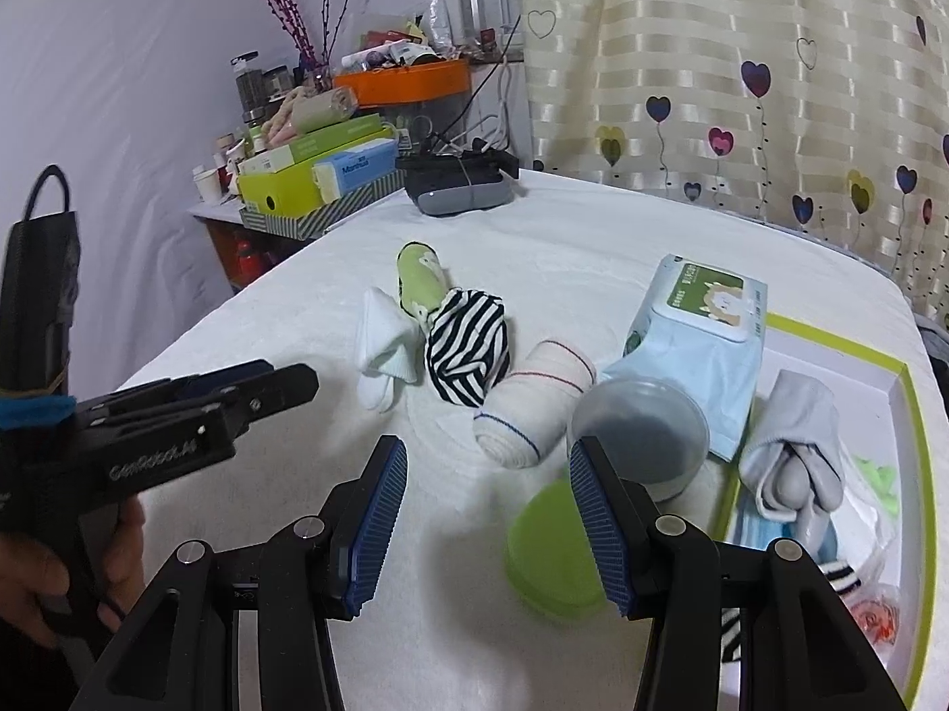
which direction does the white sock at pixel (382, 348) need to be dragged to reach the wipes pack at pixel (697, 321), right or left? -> Right
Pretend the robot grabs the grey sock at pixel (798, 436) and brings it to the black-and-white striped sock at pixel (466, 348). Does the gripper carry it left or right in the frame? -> Left
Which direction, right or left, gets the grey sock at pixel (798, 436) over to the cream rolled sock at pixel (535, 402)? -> Left
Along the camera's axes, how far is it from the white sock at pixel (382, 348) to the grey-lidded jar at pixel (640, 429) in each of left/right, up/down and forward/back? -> Right: 5.5 inches; down: 1.5 inches; back: 3.2 inches
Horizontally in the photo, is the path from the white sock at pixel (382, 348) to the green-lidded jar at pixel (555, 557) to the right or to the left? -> Right
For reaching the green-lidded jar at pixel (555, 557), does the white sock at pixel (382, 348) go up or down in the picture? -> Down
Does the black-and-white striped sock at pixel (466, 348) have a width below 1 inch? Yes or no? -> No
